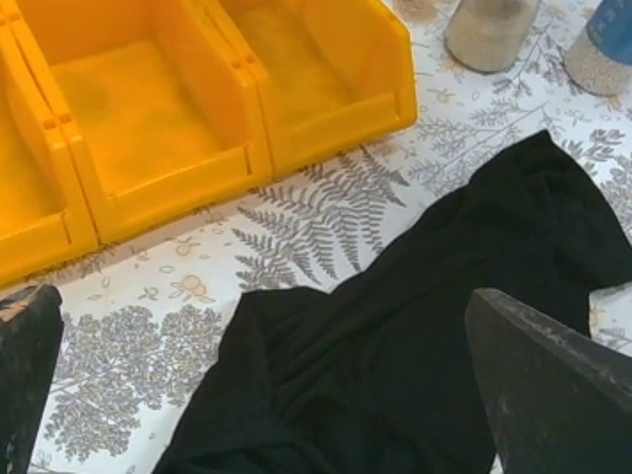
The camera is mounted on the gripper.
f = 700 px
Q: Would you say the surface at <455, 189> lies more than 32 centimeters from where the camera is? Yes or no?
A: yes
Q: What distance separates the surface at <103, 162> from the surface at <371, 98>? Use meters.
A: Around 0.190 meters, point to point.
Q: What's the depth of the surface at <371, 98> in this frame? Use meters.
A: The surface at <371, 98> sits about 0.488 meters away.
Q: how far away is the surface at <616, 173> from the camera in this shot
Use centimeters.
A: Around 55.8 centimeters.
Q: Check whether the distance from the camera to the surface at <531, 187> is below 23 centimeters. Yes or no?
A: no
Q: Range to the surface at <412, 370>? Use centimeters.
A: Somewhere near 42.1 centimeters.
